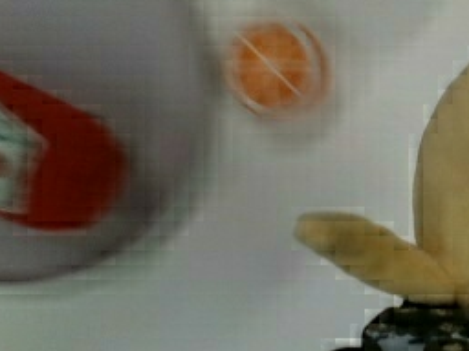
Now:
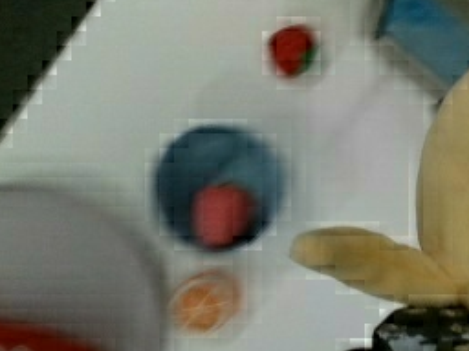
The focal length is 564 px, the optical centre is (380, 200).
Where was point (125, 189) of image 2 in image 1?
out of view
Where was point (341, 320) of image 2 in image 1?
out of view
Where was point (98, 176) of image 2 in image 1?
out of view
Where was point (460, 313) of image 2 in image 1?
on the gripper
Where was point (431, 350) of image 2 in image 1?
on the gripper
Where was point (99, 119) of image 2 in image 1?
out of view
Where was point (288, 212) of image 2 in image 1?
out of view
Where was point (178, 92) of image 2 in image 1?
out of view
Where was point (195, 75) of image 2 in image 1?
out of view
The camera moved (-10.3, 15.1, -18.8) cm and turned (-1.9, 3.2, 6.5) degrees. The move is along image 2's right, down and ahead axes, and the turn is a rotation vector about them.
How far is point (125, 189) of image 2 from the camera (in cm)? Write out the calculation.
In image 1: out of view, so can't triangulate
Depth ≈ 51.6 cm
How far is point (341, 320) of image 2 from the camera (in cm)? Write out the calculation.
In image 1: out of view, so can't triangulate
Depth ≈ 51.4 cm
